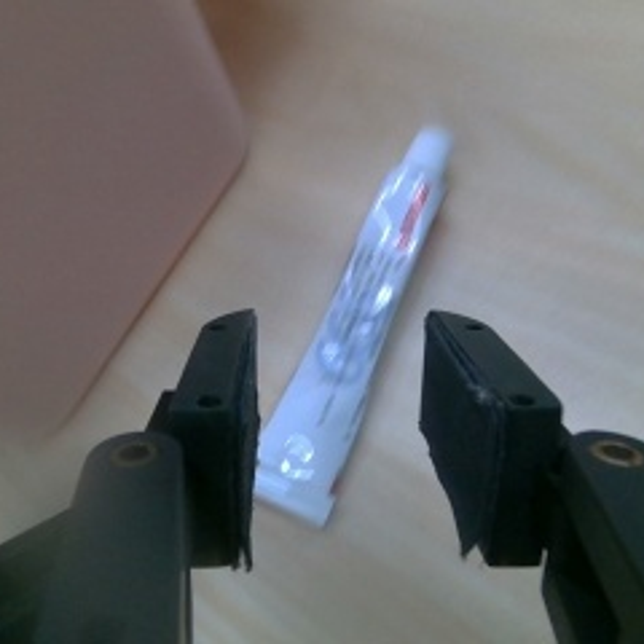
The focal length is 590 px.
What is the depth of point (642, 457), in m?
0.067
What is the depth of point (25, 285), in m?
0.158
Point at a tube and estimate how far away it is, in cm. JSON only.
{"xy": [360, 323], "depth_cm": 18.6}
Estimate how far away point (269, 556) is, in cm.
17.6
